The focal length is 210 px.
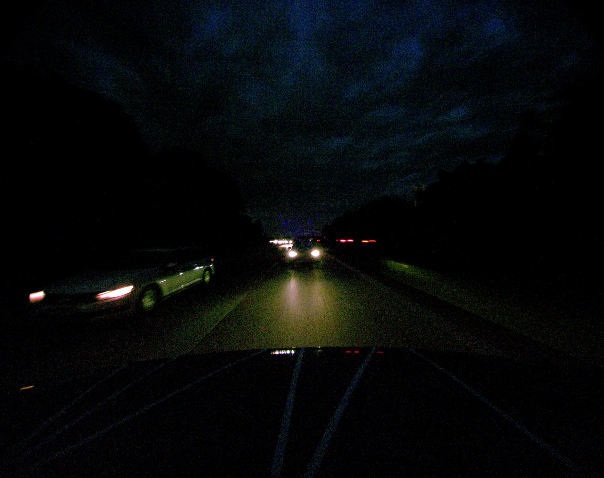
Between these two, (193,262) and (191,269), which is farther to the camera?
(193,262)

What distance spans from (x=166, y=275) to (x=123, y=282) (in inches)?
33.3

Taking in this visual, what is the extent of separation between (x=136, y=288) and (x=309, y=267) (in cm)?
881

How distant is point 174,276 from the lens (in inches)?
215

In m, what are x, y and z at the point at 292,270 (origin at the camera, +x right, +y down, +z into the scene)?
(-0.56, 1.54, 11.39)

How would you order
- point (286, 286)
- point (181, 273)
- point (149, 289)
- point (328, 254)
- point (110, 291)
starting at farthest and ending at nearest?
point (328, 254) > point (286, 286) > point (181, 273) > point (149, 289) > point (110, 291)

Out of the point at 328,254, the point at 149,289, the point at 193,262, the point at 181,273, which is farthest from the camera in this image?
the point at 328,254

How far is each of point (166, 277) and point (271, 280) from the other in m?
4.16

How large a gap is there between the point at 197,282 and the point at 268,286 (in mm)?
2299

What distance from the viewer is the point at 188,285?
6.07m

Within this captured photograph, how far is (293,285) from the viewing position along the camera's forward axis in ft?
25.1

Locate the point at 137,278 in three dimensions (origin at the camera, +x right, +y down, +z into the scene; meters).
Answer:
(-3.72, 0.82, 4.75)

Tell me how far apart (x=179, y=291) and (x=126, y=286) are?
1.42 meters

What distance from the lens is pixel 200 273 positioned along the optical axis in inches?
266

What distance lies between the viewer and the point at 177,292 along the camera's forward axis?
5.56 meters

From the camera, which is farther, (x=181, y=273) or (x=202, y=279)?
(x=202, y=279)

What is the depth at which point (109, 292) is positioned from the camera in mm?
4113

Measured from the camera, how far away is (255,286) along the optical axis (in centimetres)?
775

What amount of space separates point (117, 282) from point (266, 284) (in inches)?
174

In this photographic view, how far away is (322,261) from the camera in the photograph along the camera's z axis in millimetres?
15568

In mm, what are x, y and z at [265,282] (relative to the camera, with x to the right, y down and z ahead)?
(-1491, 1617, 8410)

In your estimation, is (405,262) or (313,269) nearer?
(405,262)

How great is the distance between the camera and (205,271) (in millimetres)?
7149
